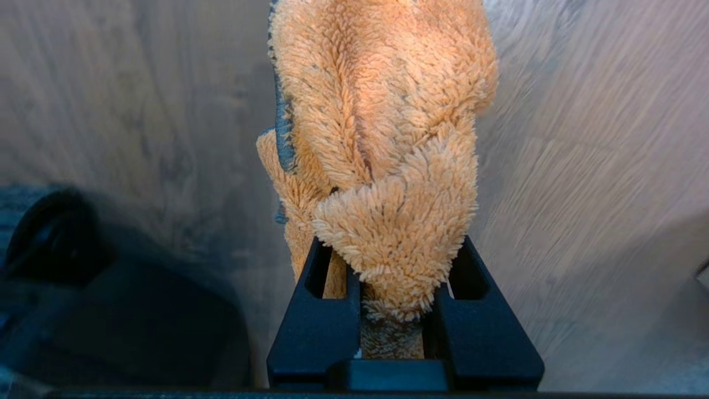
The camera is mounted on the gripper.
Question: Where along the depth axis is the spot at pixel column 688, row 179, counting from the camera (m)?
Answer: 0.410 metres

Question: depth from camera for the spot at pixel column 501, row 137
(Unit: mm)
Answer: 370 millimetres

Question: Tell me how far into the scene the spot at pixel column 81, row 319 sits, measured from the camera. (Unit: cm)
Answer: 29.8 centimetres

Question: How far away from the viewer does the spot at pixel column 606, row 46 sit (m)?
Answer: 0.328 metres

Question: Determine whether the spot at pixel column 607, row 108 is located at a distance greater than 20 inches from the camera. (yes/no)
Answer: no

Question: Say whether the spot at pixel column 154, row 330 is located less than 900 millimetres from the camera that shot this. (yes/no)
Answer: yes

